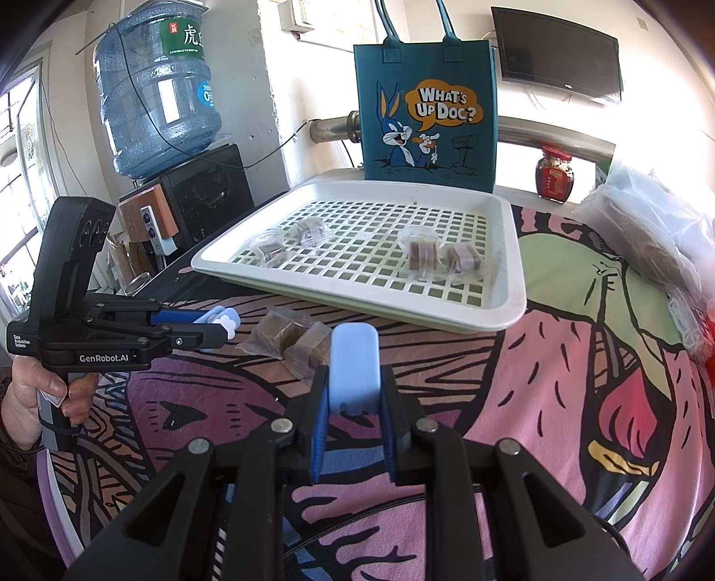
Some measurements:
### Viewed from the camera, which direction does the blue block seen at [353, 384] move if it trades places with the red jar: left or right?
Right

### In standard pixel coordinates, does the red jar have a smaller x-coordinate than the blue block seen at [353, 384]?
No

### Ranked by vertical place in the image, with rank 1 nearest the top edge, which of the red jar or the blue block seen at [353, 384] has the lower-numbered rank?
The red jar

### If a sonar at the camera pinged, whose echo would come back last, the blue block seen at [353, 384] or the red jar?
The red jar

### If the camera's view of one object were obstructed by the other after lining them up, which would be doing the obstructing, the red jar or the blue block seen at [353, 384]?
The blue block

